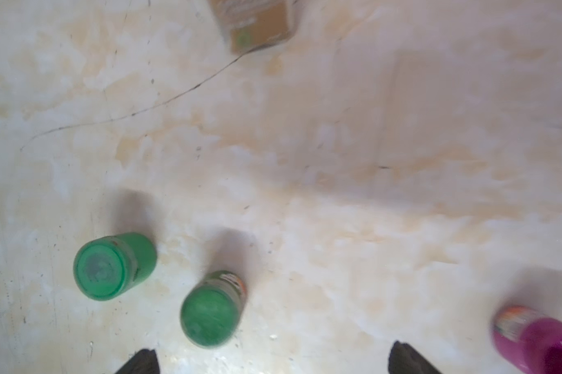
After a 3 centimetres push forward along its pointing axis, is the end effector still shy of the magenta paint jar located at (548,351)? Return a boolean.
True
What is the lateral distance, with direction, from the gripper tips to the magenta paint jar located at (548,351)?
15.1 centimetres right
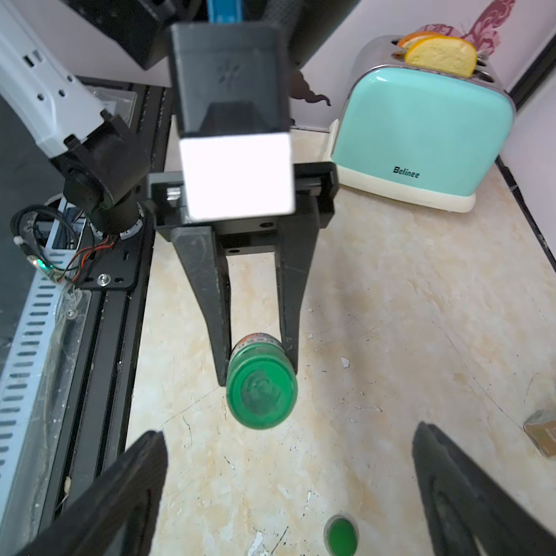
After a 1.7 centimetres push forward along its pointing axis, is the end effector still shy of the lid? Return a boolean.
True
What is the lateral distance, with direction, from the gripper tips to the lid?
1.4 centimetres left
